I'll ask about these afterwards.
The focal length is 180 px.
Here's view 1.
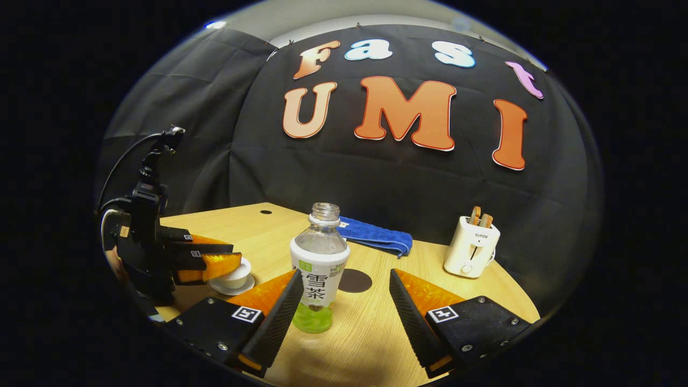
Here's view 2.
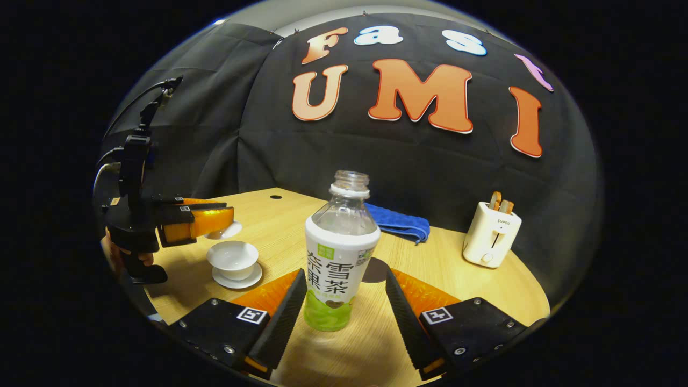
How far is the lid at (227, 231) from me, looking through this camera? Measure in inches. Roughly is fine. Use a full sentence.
From the lens, the lid at (227, 231) is about 8 inches away.

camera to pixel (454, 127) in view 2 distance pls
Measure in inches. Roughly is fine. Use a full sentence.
The z-distance from the camera to pixel (454, 127) in view 2 is 17 inches.

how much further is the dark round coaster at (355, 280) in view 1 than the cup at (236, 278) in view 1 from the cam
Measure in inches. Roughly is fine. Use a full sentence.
Relative to the cup at (236, 278) in view 1, the dark round coaster at (355, 280) in view 1 is further back by 6 inches.

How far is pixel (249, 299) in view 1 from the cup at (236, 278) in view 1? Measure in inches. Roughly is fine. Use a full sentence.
The cup at (236, 278) in view 1 lies at a distance from pixel (249, 299) in view 1 of about 7 inches.

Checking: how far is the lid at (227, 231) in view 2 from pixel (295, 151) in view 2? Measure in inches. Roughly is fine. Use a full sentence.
The lid at (227, 231) in view 2 and pixel (295, 151) in view 2 are 24 inches apart.

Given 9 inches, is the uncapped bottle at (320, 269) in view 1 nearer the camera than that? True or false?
True.

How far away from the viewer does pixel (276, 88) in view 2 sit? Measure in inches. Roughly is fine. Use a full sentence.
The estimated depth of pixel (276, 88) in view 2 from the camera is 28 inches.

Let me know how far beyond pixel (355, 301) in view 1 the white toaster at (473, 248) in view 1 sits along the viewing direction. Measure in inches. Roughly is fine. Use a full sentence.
The additional distance from the camera to the white toaster at (473, 248) in view 1, beyond pixel (355, 301) in view 1, is 2 inches.

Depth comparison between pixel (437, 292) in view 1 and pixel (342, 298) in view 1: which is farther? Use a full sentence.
Measured from the camera, the farther of pixel (437, 292) in view 1 and pixel (342, 298) in view 1 is pixel (342, 298) in view 1.

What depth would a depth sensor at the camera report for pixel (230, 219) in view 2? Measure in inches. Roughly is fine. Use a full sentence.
Pixel (230, 219) in view 2 lies at roughly 8 inches from the camera.

